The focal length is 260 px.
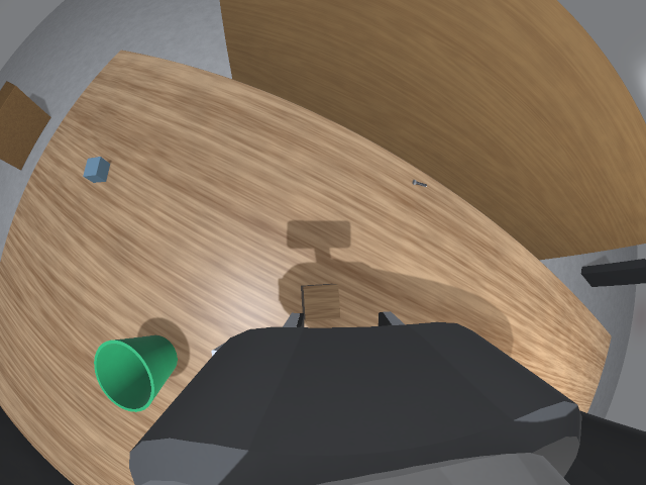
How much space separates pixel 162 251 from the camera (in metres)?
0.25

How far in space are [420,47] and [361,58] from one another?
0.477ft

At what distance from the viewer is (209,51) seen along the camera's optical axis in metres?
1.12

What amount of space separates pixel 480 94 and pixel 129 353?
72.7 cm

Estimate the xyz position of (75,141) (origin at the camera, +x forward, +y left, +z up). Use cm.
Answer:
(24.5, 38.0, 15.4)

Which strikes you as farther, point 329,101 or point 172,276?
point 329,101

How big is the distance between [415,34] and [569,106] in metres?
0.35

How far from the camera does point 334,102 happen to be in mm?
680

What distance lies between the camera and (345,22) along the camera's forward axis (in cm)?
40.6

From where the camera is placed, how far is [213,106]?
28.7 centimetres

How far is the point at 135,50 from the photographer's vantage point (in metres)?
1.05

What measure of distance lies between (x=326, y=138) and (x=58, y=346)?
47.4cm

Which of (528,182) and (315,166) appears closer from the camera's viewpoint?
(315,166)

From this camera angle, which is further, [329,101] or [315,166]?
[329,101]

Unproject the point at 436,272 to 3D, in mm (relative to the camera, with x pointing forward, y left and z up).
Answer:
(301, -142, -37)

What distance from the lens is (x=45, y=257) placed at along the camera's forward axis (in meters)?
0.22

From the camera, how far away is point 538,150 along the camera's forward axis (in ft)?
1.45
